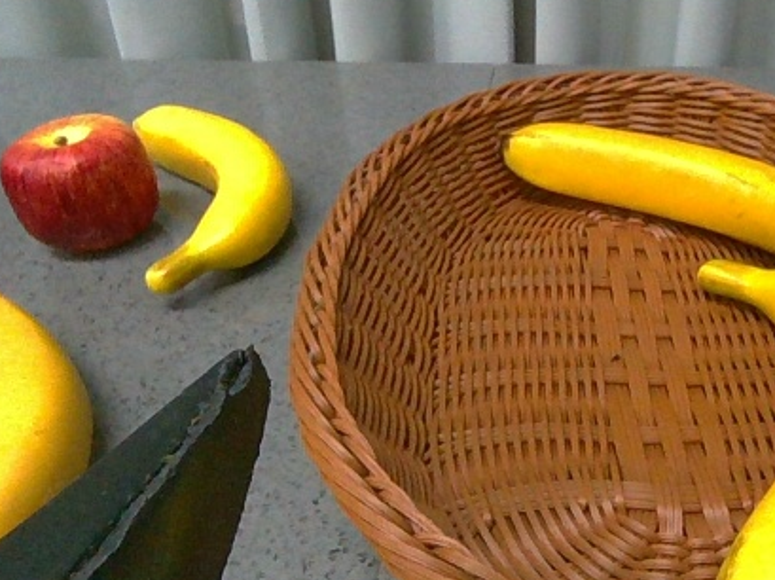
[request] Suppose the yellow banana at pixel (25, 438) is slid to the left in the camera's view while the gripper stays still. Relative to the gripper, is the yellow banana at pixel (25, 438) moving away from it or toward it?
[reply] away from it
[request] On which side should I place a label so it sits over the wicker basket at pixel (548, 425), right or left?
[reply] right
